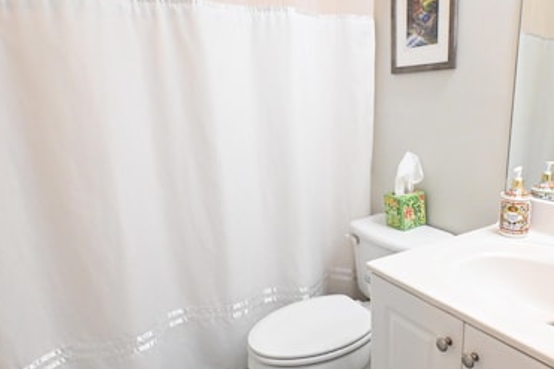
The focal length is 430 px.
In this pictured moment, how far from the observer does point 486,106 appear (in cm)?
130

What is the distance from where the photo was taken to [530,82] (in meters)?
1.19

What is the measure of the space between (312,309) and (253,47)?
0.97 m

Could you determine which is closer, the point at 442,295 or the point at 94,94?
the point at 442,295

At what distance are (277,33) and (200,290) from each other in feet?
3.20

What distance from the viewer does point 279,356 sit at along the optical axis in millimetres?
1316

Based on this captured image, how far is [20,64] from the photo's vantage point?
134 centimetres

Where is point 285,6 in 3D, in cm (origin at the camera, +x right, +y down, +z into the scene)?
(4, -62, 158)

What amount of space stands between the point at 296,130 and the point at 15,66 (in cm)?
85

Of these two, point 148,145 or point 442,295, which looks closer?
point 442,295

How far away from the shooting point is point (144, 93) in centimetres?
147

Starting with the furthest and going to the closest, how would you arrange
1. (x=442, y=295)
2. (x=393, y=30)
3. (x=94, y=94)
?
(x=393, y=30) > (x=94, y=94) > (x=442, y=295)

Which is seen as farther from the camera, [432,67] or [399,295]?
[432,67]

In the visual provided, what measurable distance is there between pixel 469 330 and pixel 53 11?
1367 mm

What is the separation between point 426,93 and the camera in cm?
153

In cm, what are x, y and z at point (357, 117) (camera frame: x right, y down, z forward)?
(34, -27, 176)

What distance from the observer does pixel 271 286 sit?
1.74m

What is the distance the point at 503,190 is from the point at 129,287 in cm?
127

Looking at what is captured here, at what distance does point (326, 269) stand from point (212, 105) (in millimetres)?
839

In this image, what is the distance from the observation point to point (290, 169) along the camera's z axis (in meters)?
1.67

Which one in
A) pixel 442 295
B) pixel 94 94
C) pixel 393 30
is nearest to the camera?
pixel 442 295

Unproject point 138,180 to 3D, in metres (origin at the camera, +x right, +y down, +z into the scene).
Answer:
(-0.44, -0.01, 1.49)

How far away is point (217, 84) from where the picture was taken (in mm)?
1532
